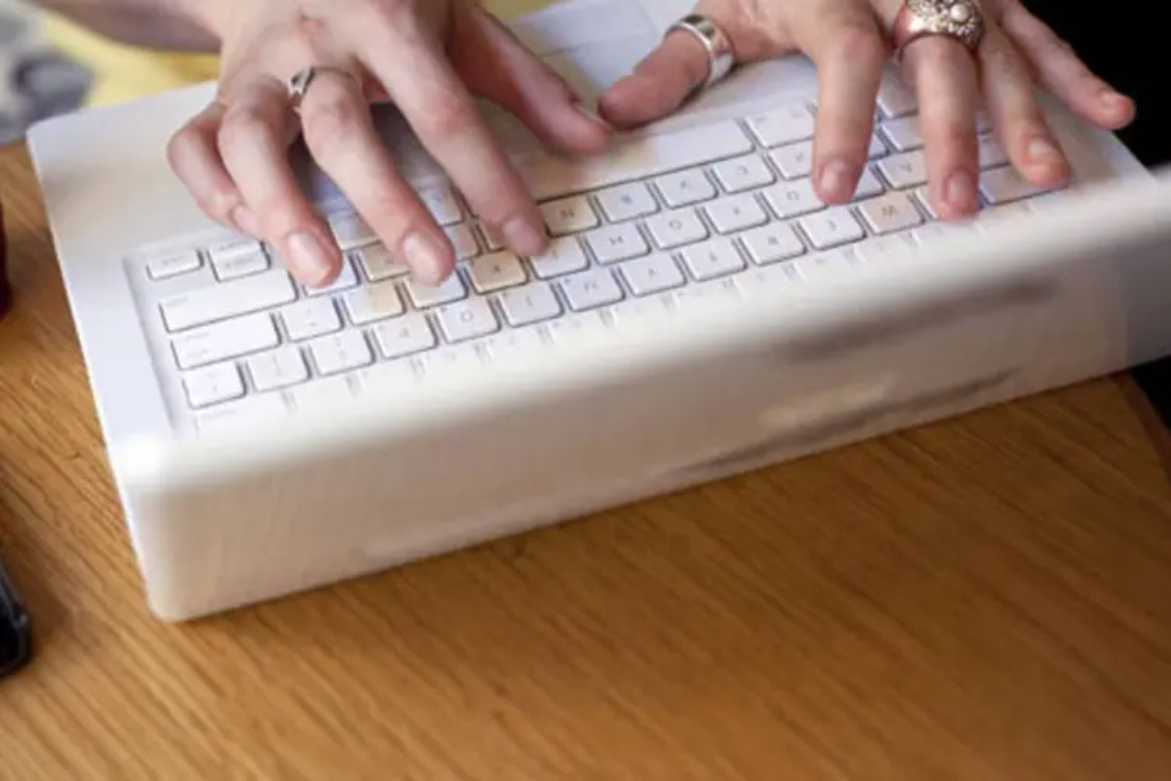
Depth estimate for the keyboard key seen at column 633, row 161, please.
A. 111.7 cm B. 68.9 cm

B. 68.9 cm

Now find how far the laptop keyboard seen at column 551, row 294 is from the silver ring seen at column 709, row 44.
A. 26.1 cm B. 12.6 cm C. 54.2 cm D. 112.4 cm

B. 12.6 cm

